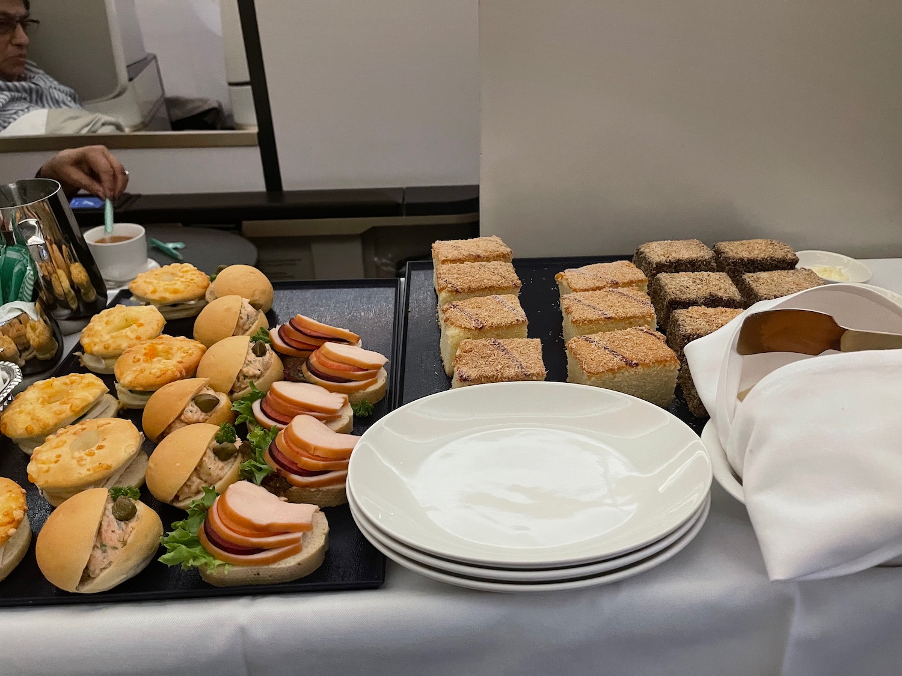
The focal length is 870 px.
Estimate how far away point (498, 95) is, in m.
0.738
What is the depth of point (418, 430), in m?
0.509
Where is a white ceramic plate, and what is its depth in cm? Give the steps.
Position in the image: (528, 474)
Opposite edges: (347, 479), (710, 471)
Size in the image = sqrt((710 - 347)^2 + (479 - 471)^2) = 363 px
Physical size: about 19.8 cm
Depth = focal length * physical size / size in the image = 870 * 19.8 / 363 = 47.5 cm
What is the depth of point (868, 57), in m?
0.706
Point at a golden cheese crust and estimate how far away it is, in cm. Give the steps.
Position in the image: (83, 453)
Opposite edges: (28, 475), (139, 432)
Size in the image = sqrt((139 - 28)^2 + (475 - 432)^2) = 119 px
Physical size: about 7.0 cm
Depth = focal length * physical size / size in the image = 870 * 7.0 / 119 = 51.2 cm
